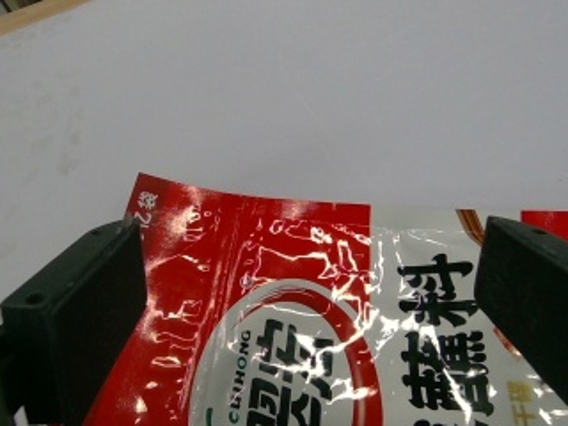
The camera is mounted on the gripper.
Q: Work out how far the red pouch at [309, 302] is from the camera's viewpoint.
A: ~148 millimeters
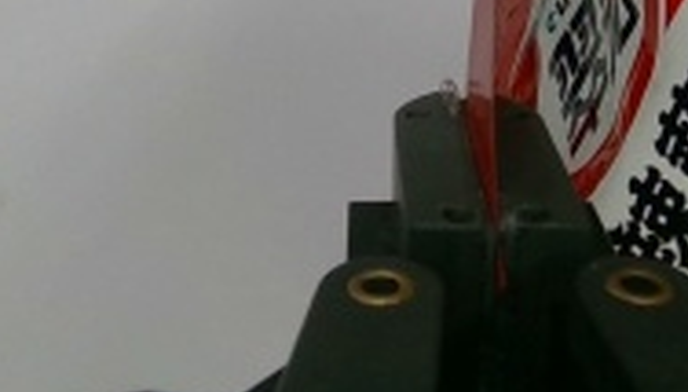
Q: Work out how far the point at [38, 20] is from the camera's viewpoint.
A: ~326 millimeters
